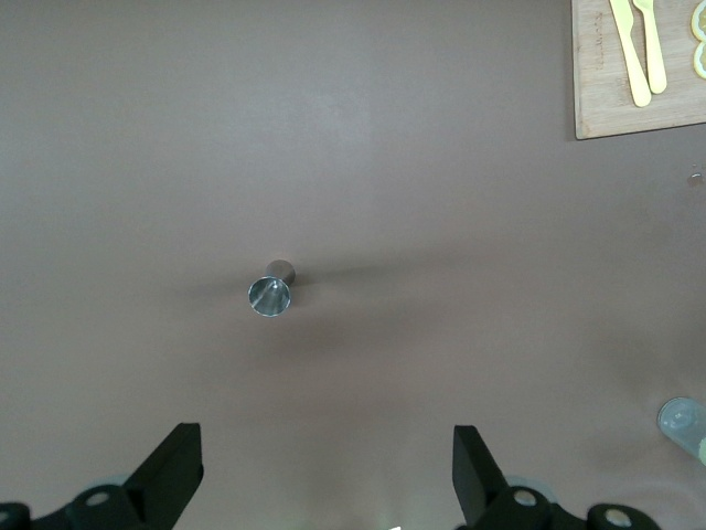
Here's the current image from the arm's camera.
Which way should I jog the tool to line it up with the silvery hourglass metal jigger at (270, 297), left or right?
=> left
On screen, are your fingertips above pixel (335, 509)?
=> yes
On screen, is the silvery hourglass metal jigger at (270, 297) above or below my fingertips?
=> above
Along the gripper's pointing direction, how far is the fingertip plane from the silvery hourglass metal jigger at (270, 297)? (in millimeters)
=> 340 mm
